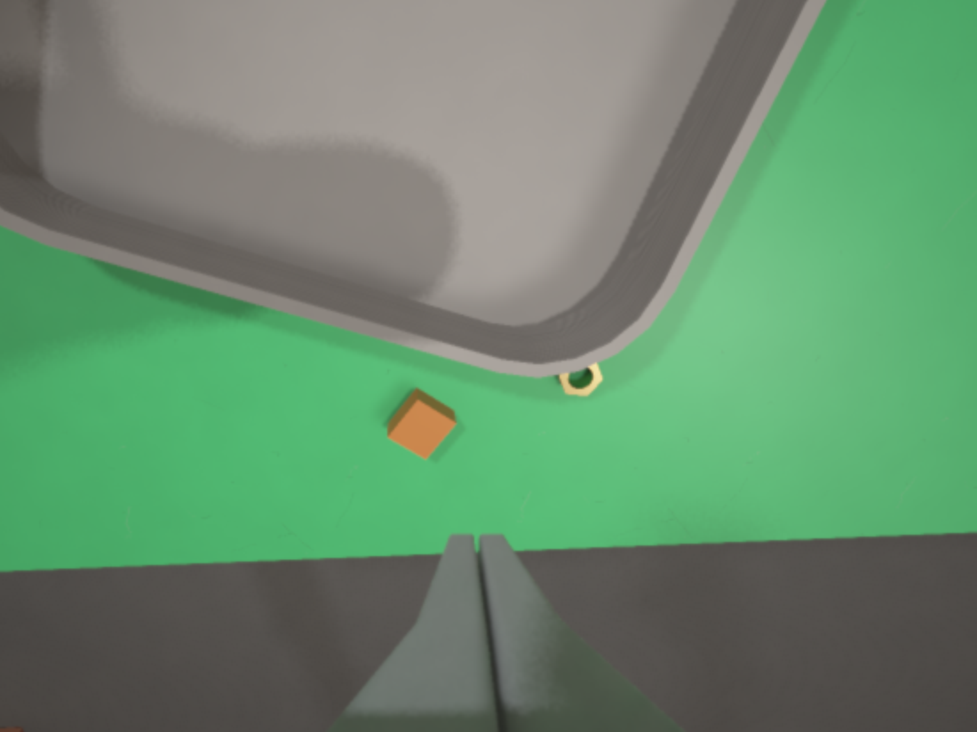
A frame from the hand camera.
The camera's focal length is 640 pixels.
To reach the nut at (581, 382), the hand has to go right.
The forward distance from the fingertips along the tool axis to the block at (421, 423) is 0.183 m.
From the fingertips, the distance to the point at (75, 464) comes to 0.292 m.
Projected onto the approach axis, the distance from the fingertips to the nut at (581, 382) comes to 0.195 m.
Moving straight along its axis, the tool tip reaches the level of the point at (851, 512) after 0.205 m.
Seen from the wrist camera, the block at (421, 423) is offset from the fingertips by 0.009 m to the left.
The sideways correction needed to align the end effector with the point at (851, 512) is 0.243 m to the right.
